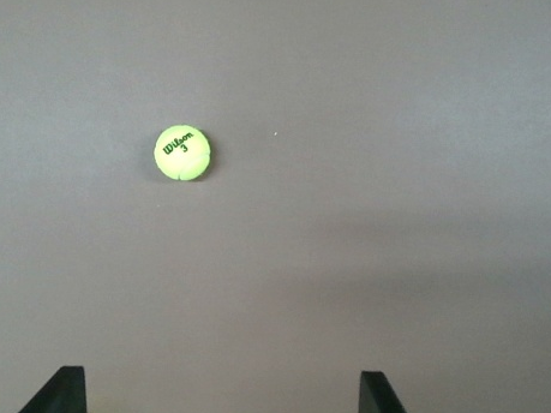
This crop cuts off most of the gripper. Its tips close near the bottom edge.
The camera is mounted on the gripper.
Question: Estimate the gripper-frame move that brings the fingertips to the ball @ 183,150. Round it.
Answer: left by 0.07m, up by 0.11m, forward by 0.40m

